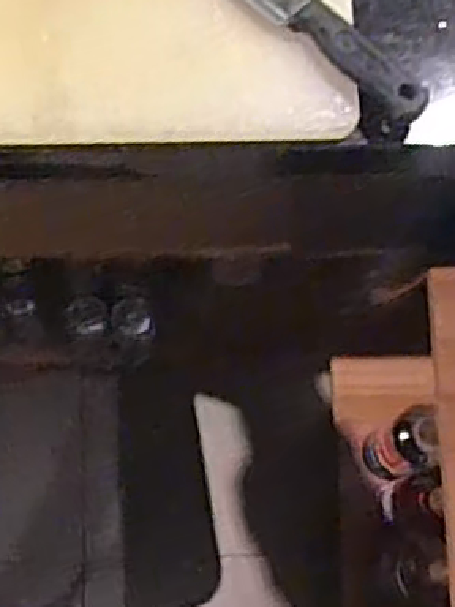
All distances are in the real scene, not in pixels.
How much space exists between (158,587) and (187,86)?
2.777 feet

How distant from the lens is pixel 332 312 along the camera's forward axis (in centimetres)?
122.0

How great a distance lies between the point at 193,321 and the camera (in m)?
1.261

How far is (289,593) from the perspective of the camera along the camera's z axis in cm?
121.2

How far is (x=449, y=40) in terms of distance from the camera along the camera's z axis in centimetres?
61.3

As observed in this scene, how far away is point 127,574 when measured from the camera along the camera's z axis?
48.78 inches

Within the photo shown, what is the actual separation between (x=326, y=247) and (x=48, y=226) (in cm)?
37.3

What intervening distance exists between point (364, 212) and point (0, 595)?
708 millimetres

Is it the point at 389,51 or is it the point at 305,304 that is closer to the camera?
the point at 389,51

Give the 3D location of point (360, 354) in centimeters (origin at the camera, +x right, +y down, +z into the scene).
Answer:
(17.8, 6.9, 121.2)

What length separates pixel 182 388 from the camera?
127.4 centimetres

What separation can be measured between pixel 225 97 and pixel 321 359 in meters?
0.689

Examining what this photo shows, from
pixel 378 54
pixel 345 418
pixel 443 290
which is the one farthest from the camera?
pixel 345 418

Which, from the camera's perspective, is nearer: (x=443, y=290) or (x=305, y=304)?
(x=443, y=290)

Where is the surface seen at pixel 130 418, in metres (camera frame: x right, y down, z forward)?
(-0.138, 0.163, 1.268)

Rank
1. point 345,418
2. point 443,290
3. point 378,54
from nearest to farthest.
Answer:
point 378,54
point 443,290
point 345,418

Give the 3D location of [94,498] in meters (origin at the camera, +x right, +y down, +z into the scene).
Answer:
(-0.189, 0.277, 1.250)

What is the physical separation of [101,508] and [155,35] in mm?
809

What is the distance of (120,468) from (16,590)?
22.3cm

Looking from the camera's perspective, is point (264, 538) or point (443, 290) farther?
point (264, 538)

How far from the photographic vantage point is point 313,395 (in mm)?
1235

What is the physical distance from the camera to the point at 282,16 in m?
0.600

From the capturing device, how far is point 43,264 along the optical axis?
4.019ft
